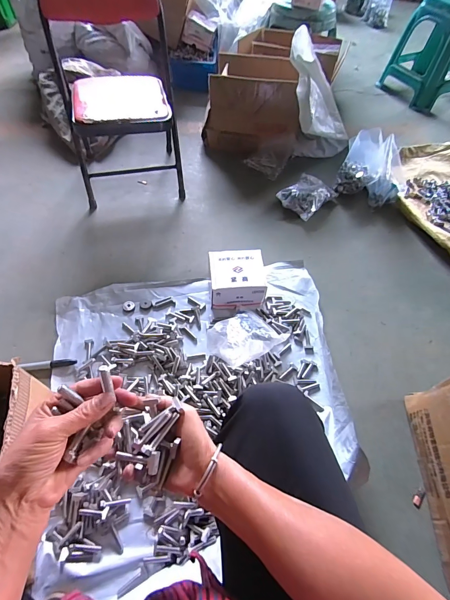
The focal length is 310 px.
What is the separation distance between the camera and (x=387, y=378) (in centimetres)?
78.3

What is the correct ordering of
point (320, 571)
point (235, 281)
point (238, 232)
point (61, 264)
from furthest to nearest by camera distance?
point (238, 232) > point (61, 264) > point (235, 281) > point (320, 571)

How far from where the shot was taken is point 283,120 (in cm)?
118.7

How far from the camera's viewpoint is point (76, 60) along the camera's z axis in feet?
4.182

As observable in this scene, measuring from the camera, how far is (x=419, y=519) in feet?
1.984

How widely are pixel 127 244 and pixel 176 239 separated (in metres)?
0.154

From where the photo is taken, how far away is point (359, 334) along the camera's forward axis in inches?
32.74

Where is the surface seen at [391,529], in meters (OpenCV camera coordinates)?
(0.316, 0.434, 0.593)

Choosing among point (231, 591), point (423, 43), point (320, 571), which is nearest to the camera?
point (320, 571)

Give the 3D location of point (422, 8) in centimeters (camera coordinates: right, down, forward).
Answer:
(89.5, -131.9, 141.8)

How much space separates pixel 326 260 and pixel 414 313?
0.288m

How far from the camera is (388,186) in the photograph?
1100mm

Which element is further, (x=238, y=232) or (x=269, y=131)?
(x=269, y=131)

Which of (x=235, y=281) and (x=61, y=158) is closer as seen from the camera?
(x=235, y=281)

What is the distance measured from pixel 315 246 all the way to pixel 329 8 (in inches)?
47.79

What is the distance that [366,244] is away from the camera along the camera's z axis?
1.012 metres

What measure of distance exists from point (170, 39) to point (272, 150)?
832 millimetres

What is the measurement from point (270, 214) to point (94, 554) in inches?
39.43

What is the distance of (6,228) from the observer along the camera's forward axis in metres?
0.990

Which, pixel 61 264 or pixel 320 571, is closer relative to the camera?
pixel 320 571

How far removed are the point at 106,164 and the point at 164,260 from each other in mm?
555

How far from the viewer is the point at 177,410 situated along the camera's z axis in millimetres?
364

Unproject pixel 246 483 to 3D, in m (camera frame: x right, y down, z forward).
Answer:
(0.023, 0.193, 0.329)
